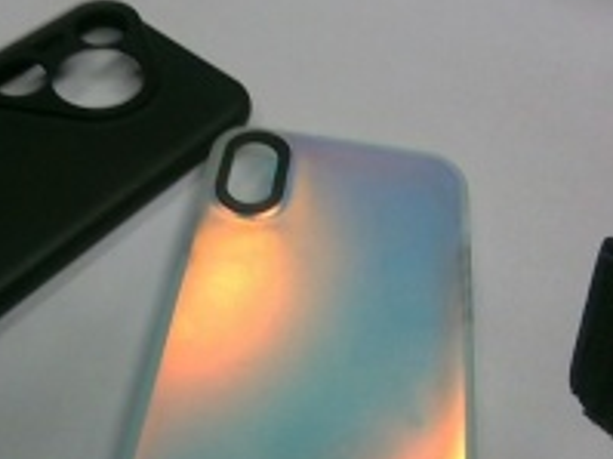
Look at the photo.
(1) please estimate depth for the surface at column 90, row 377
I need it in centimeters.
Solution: 15.7 cm
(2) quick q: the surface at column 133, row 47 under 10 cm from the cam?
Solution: Nope
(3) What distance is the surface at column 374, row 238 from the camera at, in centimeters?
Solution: 19.4 cm
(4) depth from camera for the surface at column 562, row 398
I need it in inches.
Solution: 6.9 in
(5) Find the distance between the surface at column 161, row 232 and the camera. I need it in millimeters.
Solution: 186 mm
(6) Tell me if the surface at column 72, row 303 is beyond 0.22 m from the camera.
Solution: Nope
